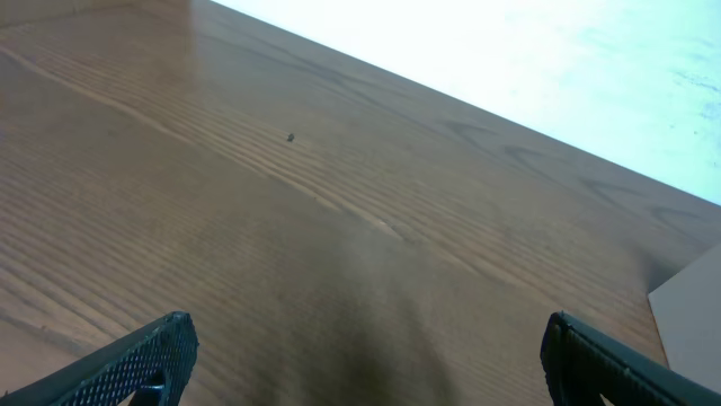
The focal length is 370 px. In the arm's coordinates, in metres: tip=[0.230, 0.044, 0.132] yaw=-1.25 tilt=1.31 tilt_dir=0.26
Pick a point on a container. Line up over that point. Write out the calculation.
Container: at (693, 316)
Where the gripper would land: below the image
Error right in the image ≈ 0.307 m
Error up in the image ≈ 0.114 m
Image right, in the arm's axes = (cos(yaw), sin(yaw)) = (cos(-1.25), sin(-1.25)) = (0.315, -0.949)
Image up, in the arm's axes = (-sin(yaw), cos(yaw)) = (0.949, 0.315)
Move = error right × image right + error up × image up = 0.307 × (0.315, -0.949) + 0.114 × (0.949, 0.315) = (0.205, -0.255) m
New position = tip + move = (0.230, 0.044) + (0.205, -0.255) = (0.435, -0.211) m
Length of the move = √(0.205² + (-0.255)²) = 0.327 m
Lined up before the move (within 0.02 m)? 0.327 ≥ 0.02, so no
